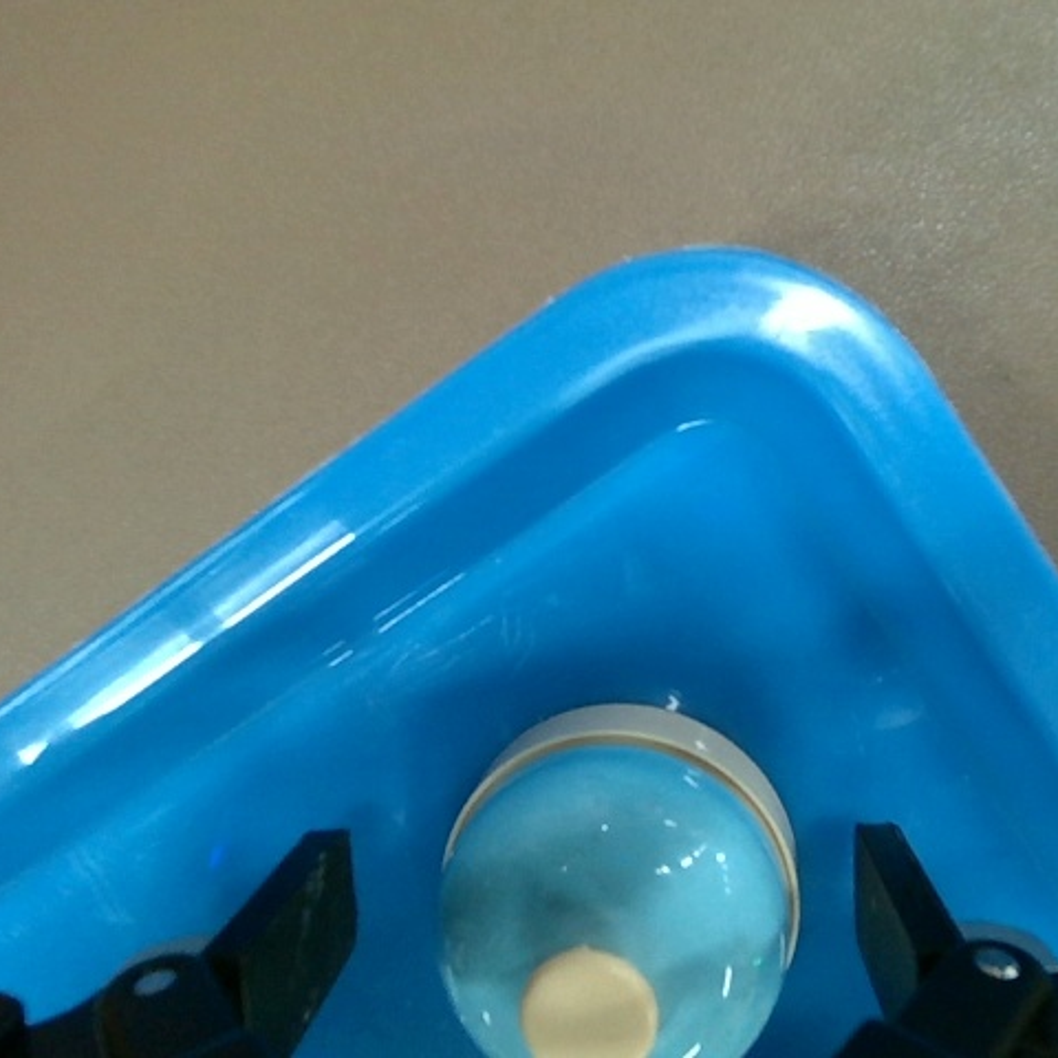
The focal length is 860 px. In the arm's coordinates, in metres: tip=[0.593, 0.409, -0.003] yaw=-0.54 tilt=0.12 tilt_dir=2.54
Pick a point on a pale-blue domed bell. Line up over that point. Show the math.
Pale-blue domed bell: at (635, 937)
Where the gripper would land: (603, 842)
Gap right in the picture ≈ 0.012 m
Gap up in the picture ≈ 0.006 m (measured parallel to the ground, though from here the point appears below the landing spot)
Picture right, in the arm's axes = (cos(yaw), sin(yaw)) = (cos(-0.54), sin(-0.54)) = (0.858, -0.514)
Picture up, in the arm's axes = (-sin(yaw), cos(yaw)) = (0.514, 0.858)
Move = gap right * picture right + gap up * picture up = 0.012 * (0.858, -0.514) + 0.006 * (0.514, 0.858) = (0.013, -0.001) m
Goal = tip + move = (0.593, 0.409) + (0.013, -0.001) = (0.606, 0.408) m
Distance to move = sqrt(0.013^2 + (-0.001)^2) = 0.013 m
Lined up to begin with (within 0.02 m)? 0.013 < 0.02, so yes
